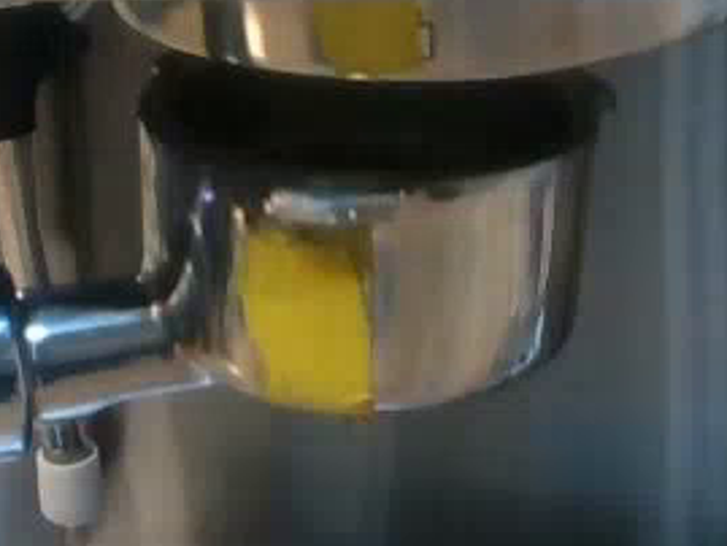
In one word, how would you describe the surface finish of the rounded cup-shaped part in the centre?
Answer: Shiny
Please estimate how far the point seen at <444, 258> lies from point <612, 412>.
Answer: 12 centimeters
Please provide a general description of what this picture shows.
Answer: The picture shows a close view of a polished metal cup-shaped part with an arm extending to the left, a yellow patch on its front, and another metal surface above it.
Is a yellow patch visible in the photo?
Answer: Yes, it is.
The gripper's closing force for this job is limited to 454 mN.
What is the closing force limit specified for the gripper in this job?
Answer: 454 mN
